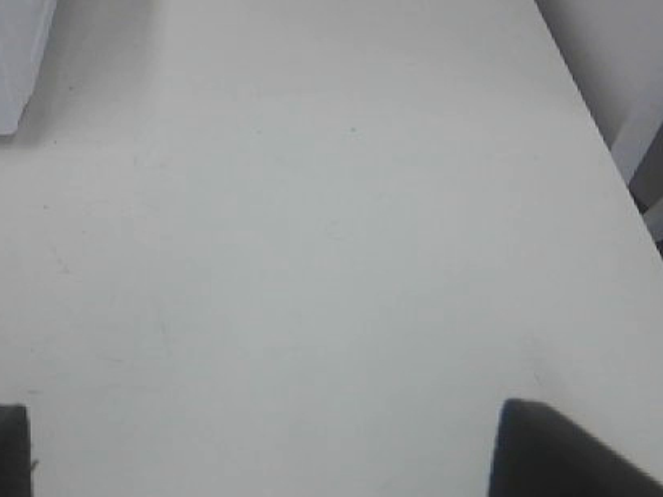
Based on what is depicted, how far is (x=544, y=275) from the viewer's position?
49.6 cm

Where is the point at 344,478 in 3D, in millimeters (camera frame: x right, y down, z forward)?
(6, 110, 387)

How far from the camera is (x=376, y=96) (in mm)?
599

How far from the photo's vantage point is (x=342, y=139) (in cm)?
56.0

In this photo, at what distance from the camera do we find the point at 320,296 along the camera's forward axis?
0.462 m

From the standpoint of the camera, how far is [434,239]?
1.655 ft

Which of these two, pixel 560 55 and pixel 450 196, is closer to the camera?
pixel 450 196

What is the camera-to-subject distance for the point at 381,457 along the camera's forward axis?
0.397 m

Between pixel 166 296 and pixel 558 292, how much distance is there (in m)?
0.229

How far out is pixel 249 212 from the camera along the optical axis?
1.645 feet

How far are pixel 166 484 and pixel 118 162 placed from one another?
9.09 inches

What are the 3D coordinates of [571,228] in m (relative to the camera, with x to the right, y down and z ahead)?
(0.151, -0.013, 0.526)

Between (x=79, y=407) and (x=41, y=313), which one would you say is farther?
(x=41, y=313)

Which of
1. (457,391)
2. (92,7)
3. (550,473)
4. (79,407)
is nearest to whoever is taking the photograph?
(550,473)

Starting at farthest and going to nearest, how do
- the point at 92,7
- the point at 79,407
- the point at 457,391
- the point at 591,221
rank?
the point at 92,7, the point at 591,221, the point at 457,391, the point at 79,407

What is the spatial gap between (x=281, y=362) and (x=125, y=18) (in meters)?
0.345

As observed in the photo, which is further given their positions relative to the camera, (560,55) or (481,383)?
(560,55)

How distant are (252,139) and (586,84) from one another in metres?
0.288

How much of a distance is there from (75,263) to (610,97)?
416 mm

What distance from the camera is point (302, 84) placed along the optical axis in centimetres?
59.8

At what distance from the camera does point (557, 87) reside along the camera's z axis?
2.066 feet

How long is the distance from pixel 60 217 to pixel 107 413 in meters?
0.143

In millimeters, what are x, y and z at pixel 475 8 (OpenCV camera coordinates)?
(120, -201, 695)
